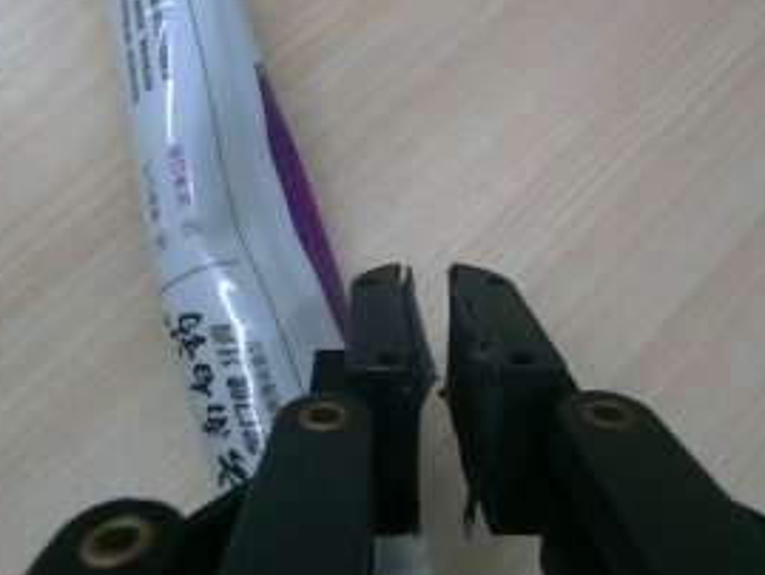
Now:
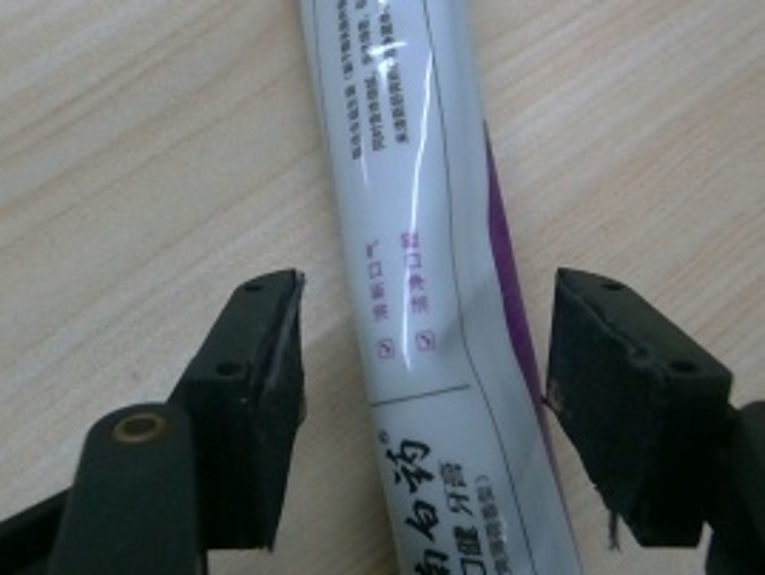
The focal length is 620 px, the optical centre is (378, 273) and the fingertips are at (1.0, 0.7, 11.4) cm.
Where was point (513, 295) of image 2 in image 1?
[301, 201]
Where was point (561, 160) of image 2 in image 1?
[357, 101]
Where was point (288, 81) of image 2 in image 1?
[107, 81]
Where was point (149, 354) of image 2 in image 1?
out of view
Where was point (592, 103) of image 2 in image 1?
[377, 52]
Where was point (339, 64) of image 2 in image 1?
[123, 36]
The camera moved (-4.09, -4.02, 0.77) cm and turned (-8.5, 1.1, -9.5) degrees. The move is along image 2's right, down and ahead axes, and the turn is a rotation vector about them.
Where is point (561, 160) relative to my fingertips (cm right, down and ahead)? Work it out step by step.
Match in image 1: (357, 101)
Lens distortion: small
Corrected for the turn = (357, 101) rotated by (8.5, -1.1, 9.5) degrees = (382, -5)
Parallax in x = 382 - 561 = -179 px
Pixels from centre = 382 - 378 = 4 px
Depth = (focal length * move right - pixels from centre * move ahead) / parallax = (620 * (-4.09) - 4 * 0.77) / (-179) = (-2535.8 - 3.08) / (-179) = -2538.88 / (-179) = 14.2 cm
Right of the camera = (x - centre x) * depth / focal length = (561 - 378) * 14.2 / 620 = 4.2 cm
Down from the camera = (y - centre y) * depth / focal length = (160 - 273) * 14.2 / 620 = -2.6 cm
From the fingertips = (right, down, depth) - fingertips = (4.2, -2.6, 14.2) - (1.0, 0.7, 11.4) = (3.2, -3.3, 2.8) cm
Between the fingers? no
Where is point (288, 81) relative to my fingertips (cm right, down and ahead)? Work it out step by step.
Match in image 1: (107, 81)
Lens distortion: small
Corrected for the turn = (107, 81) rotated by (8.5, -1.1, 9.5) degrees = (120, -75)
Parallax in x = 120 - 288 = -168 px
Pixels from centre = 120 - 378 = -258 px
Depth = (focal length * move right - pixels from centre * move ahead) / parallax = (620 * (-4.09) - (-258) * 0.77) / (-168) = (-2535.8 - (-198.66)) / (-168) = -2337.14 / (-168) = 13.9 cm
Right of the camera = (x - centre x) * depth / focal length = (288 - 378) * 13.9 / 620 = -2.0 cm
Down from the camera = (y - centre y) * depth / focal length = (81 - 273) * 13.9 / 620 = -4.3 cm
From the fingertips = (right, down, depth) - fingertips = (-2.0, -4.3, 13.9) - (1.0, 0.7, 11.4) = (-3.0, -5.0, 2.5) cm
Between the fingers? no
